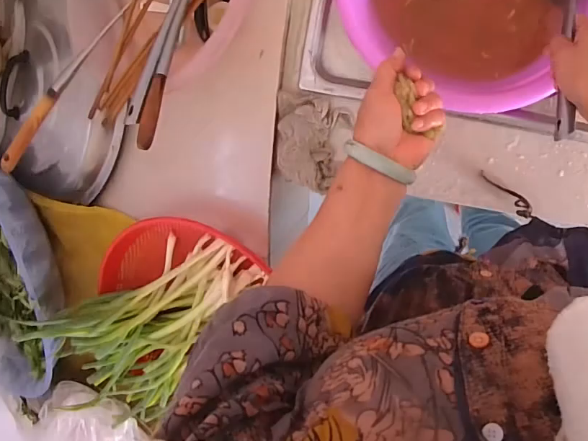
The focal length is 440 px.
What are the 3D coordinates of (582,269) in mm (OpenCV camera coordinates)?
(274, 58, 365)

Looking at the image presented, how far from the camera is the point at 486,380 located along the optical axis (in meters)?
0.207

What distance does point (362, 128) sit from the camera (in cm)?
40.7

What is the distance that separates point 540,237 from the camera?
0.454m

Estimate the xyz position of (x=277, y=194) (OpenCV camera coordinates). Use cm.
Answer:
(-2.3, -3.4, 60.0)

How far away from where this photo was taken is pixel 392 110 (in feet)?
1.310

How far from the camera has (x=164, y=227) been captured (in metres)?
0.638

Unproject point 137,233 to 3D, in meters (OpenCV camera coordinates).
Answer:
(-0.236, 0.026, 0.634)

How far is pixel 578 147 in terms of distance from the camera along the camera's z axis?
1.508 feet

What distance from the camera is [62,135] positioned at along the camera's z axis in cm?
64.1

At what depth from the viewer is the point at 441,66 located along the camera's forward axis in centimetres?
54.2

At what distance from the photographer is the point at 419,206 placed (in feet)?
2.843
